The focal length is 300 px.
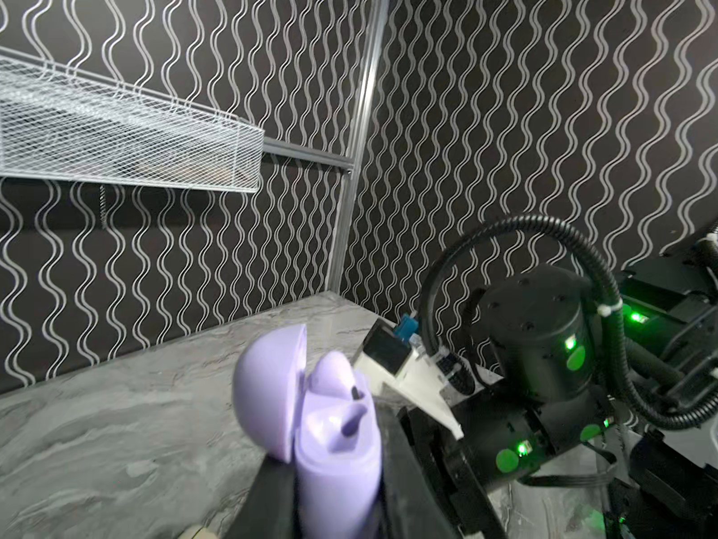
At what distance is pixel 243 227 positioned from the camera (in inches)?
27.71

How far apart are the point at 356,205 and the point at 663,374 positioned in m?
0.845

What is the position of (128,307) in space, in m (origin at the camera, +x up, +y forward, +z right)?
(-0.066, 0.542, -0.432)

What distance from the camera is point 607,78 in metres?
0.593

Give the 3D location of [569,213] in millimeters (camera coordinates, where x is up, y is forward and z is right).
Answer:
(113, 661, 446)

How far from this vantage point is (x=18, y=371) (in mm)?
438

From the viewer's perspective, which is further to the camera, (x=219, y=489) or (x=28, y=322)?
(x=28, y=322)

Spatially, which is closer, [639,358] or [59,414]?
[639,358]

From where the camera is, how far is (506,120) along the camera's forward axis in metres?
0.701

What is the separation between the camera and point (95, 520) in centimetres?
31.1

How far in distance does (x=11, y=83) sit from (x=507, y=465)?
1.772 ft

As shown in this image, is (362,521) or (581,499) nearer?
(362,521)

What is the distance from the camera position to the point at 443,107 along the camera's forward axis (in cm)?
78.2

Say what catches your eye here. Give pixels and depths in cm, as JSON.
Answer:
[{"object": "lavender case", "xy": [339, 448], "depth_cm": 7.2}]

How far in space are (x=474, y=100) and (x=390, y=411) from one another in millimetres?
821

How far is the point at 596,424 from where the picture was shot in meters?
0.221

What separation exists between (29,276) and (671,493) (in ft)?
2.847

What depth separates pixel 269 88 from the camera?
2.154 ft
